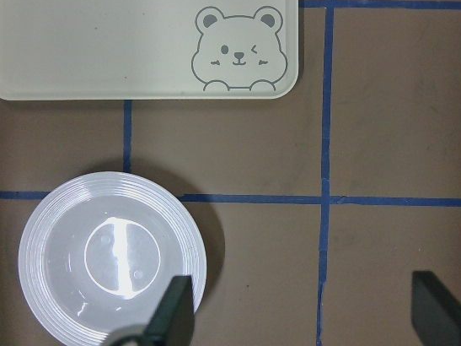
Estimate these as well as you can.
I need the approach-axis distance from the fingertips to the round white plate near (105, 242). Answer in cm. Around 31.0cm to go.
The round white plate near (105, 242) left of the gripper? yes
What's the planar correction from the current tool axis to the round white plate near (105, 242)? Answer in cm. You'd move 21.6cm left and 9.9cm down.
